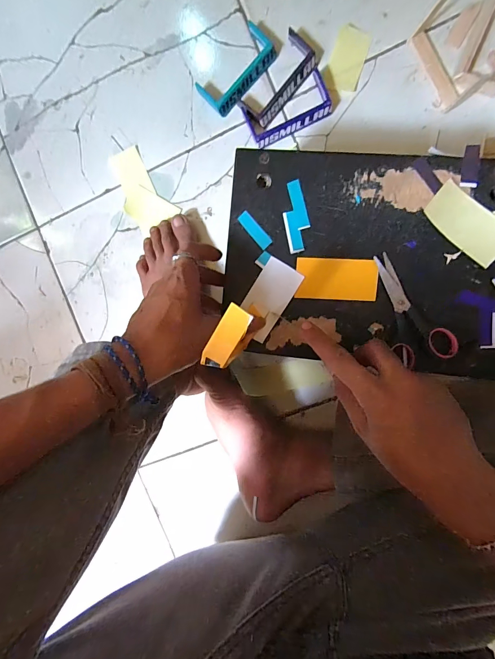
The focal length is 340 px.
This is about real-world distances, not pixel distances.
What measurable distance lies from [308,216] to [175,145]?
0.854 ft

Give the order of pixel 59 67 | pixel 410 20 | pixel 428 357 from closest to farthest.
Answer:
1. pixel 428 357
2. pixel 410 20
3. pixel 59 67

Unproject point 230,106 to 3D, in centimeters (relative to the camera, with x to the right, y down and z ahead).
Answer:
(-2.2, -29.9, 44.9)

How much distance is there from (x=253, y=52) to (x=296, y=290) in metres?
0.348

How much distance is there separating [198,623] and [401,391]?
0.263 metres

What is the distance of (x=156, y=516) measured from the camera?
0.522 meters

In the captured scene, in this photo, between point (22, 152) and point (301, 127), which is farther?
point (22, 152)

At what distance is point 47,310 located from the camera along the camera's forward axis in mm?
519

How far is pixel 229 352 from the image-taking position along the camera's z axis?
0.794ft

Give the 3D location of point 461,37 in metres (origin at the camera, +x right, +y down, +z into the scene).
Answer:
(0.259, -0.354, 0.406)

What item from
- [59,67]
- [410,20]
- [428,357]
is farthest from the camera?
[59,67]

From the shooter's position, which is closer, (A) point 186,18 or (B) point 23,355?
(A) point 186,18

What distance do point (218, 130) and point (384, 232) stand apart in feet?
0.934

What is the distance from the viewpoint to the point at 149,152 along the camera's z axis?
475 mm

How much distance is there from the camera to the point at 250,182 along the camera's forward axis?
334 mm

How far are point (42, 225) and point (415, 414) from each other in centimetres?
55.3

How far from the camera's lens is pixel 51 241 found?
51.2cm

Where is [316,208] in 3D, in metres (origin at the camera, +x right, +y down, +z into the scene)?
(0.067, -0.118, 0.325)

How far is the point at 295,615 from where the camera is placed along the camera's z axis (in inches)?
12.22

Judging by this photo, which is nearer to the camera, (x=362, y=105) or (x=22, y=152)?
(x=362, y=105)

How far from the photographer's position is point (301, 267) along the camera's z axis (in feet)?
1.087

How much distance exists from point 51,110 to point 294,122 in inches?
14.07

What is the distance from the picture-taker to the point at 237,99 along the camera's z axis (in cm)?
44.5
